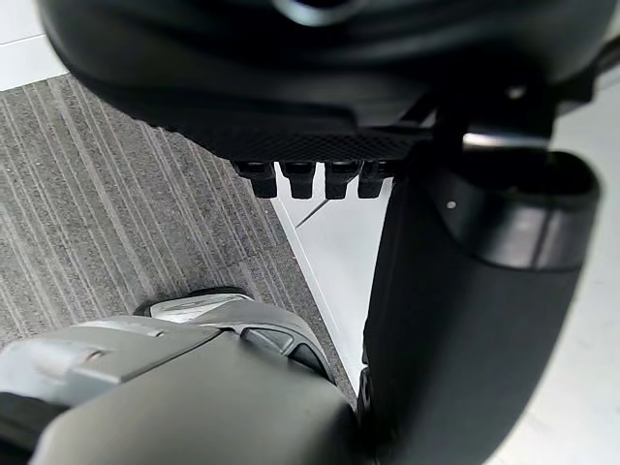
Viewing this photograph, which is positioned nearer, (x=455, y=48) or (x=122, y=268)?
(x=455, y=48)

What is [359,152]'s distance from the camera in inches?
2.78

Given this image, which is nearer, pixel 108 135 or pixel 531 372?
pixel 531 372

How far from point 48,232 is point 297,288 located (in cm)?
45.3

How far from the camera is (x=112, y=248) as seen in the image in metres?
0.51

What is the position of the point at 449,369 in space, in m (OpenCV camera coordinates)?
(0.020, 0.020, 0.049)

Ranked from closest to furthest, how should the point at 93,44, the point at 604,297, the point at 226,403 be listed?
the point at 93,44, the point at 226,403, the point at 604,297

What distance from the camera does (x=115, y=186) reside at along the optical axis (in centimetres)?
52.2

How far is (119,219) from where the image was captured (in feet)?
1.70

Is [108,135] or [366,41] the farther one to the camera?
[108,135]

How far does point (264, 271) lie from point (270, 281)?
0.076ft

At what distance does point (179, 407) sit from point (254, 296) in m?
0.53

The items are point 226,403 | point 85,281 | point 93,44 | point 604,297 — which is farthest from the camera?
point 85,281

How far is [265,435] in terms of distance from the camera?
0.232ft

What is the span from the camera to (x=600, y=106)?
8.1cm

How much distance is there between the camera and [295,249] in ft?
1.87

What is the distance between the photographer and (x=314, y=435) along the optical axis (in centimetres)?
7.4

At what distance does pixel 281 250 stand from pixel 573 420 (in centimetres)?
50.9

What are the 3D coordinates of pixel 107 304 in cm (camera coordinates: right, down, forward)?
(-39.1, 10.1, 50.9)

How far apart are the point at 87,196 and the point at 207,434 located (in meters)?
0.61

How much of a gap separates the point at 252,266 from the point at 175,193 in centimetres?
20.0

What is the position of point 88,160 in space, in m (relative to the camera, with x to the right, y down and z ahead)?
(-0.431, -0.158, 0.516)

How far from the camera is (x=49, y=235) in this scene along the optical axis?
49.6cm
